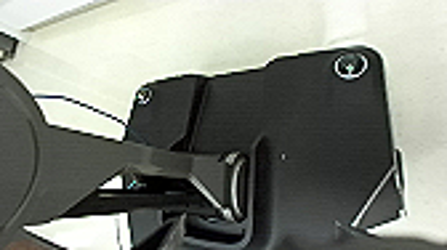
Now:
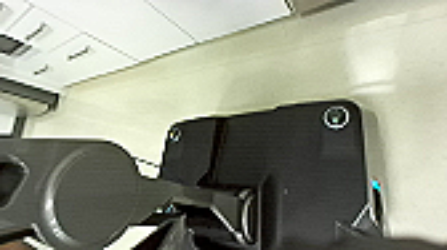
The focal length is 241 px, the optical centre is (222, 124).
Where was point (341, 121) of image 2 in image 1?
[357, 70]
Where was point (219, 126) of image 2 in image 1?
[199, 85]
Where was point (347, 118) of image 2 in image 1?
[364, 66]
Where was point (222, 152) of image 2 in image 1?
[202, 116]
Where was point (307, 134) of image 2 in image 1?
[313, 86]
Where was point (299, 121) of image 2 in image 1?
[303, 71]
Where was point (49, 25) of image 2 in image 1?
out of view
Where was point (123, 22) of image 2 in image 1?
out of view
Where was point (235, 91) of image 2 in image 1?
[218, 56]
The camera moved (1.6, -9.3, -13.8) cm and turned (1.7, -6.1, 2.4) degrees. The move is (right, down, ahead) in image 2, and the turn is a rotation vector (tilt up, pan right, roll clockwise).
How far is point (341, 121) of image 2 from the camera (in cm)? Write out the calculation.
Match in image 1: (357, 70)
Lens distortion: small
With the camera's turn undone = (357, 70) rotated by (-1.7, 6.1, -2.4) degrees = (389, 68)
Shift in y = 68 − 121 = -53 px
Pixels from centre = 68 − 124 = -56 px
Depth = (focal length × move down − pixels from centre × move ahead) ÷ shift = (241 × (-9.3) − (-56) × (-13.8)) ÷ (-53) = (-2241.3 − 772.8) ÷ (-53) = -3014.1 ÷ (-53) = 56.9 cm
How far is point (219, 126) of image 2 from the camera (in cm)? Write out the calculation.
Match in image 1: (199, 85)
Lens distortion: small
With the camera's turn undone = (199, 85) rotated by (-1.7, 6.1, -2.4) degrees = (223, 93)
Shift in y = 93 − 126 = -33 px
Pixels from centre = 93 − 124 = -31 px
Depth = (focal length × move down − pixels from centre × move ahead) ÷ shift = (241 × (-9.3) − (-31) × (-13.8)) ÷ (-33) = (-2241.3 − 427.8) ÷ (-33) = -2669.1 ÷ (-33) = 80.9 cm
